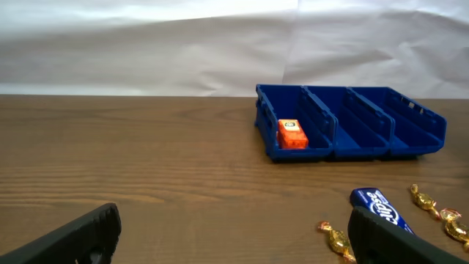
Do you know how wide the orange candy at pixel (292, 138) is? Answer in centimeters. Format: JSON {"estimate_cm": 4.4}
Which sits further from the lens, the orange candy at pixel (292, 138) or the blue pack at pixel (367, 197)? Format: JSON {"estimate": "orange candy"}
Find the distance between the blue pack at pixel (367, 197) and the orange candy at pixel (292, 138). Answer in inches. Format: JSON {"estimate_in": 5.3}
